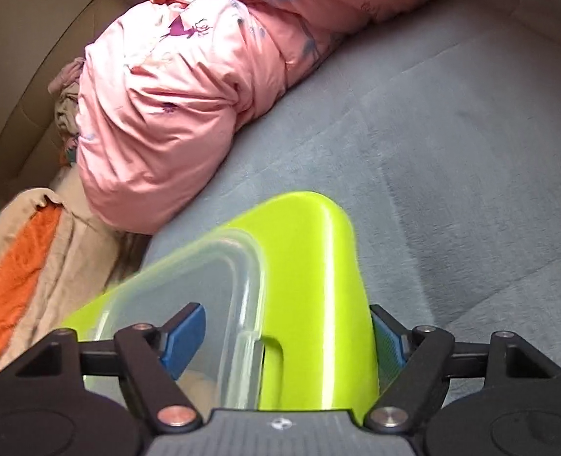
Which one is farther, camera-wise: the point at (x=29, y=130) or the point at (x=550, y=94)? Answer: The point at (x=29, y=130)
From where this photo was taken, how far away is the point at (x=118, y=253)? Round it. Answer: 0.98 m
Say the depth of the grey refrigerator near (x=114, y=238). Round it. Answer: There isn't a grey refrigerator in this view.
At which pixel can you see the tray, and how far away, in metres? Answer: (x=320, y=267), 0.14 m
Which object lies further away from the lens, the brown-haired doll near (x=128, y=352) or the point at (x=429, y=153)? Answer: This image doesn't seem to have a brown-haired doll in it.
